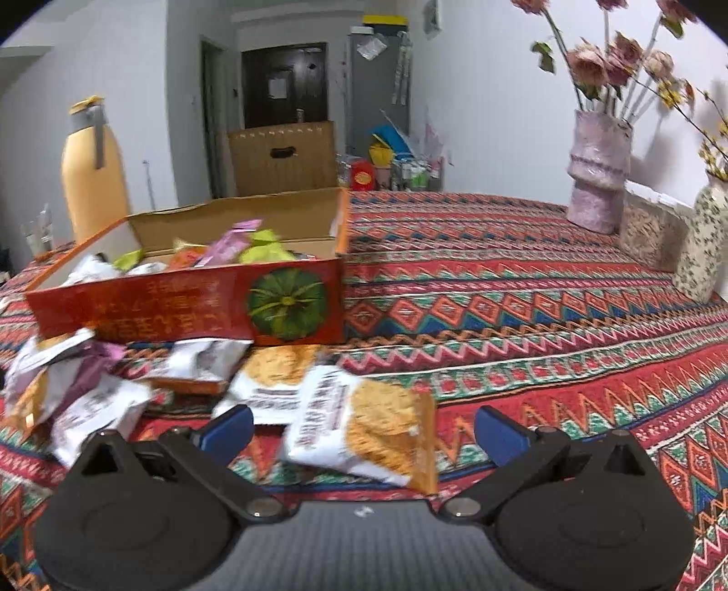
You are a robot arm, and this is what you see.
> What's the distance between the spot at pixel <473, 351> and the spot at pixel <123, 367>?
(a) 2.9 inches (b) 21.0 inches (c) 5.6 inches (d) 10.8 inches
(d)
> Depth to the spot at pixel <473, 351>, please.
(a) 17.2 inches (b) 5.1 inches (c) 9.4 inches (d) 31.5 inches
(c)
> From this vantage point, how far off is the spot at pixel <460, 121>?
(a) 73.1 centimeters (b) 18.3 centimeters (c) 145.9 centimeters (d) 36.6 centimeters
(c)
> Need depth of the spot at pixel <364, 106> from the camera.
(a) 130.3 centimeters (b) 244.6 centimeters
(b)
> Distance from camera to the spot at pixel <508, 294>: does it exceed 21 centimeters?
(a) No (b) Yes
(b)
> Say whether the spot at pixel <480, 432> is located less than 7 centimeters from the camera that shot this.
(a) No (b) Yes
(a)
